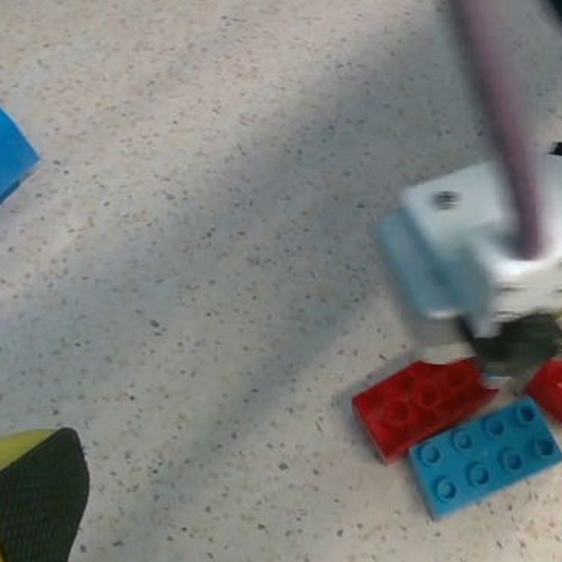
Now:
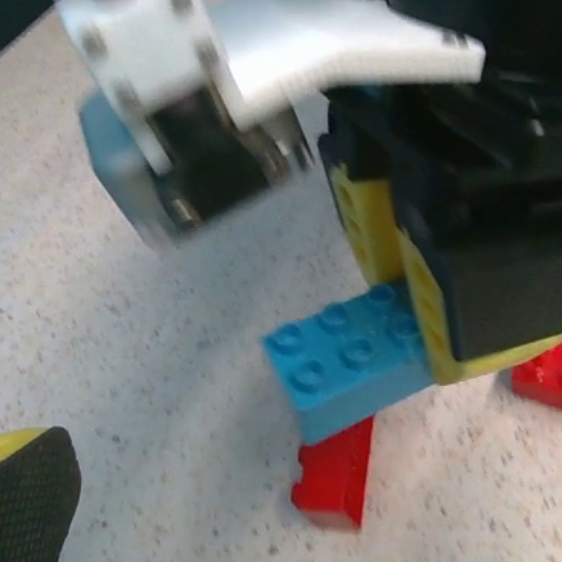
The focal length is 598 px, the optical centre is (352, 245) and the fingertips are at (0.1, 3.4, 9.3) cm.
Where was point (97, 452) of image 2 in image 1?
[135, 330]
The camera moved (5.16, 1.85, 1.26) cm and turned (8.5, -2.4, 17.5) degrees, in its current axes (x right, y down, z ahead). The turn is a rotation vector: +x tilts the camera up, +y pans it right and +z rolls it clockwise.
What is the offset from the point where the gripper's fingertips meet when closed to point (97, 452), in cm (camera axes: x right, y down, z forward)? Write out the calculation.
Same point in image 1: (135, 330)
Lens distortion: small
Without the rotation = (135, 330) rotated by (-8.5, 2.4, -17.5) degrees = (204, 480)
Shift in x = 204 − 97 = 107 px
Pixels from centre = 204 − 352 = -148 px
Depth = (focal length × move right − pixels from centre × move ahead) ÷ shift = (598 × 5.16 − (-148) × 1.26) ÷ 107 = (3085.68 − (-186.48)) ÷ 107 = 3272.16 ÷ 107 = 30.6 cm
Right of the camera = (x − centre x) × depth ÷ focal length = (97 − 352) × 30.6 ÷ 598 = -13.0 cm
Down from the camera = (y − centre y) × depth ÷ focal length = (452 − 245) × 30.6 ÷ 598 = 10.6 cm
Offset = (right, down, depth) − fingertips = (-13.0, 10.6, 30.6) − (0.1, 3.4, 9.3) = (-13.1, 7.2, 21.3) cm
Between the fingers? no
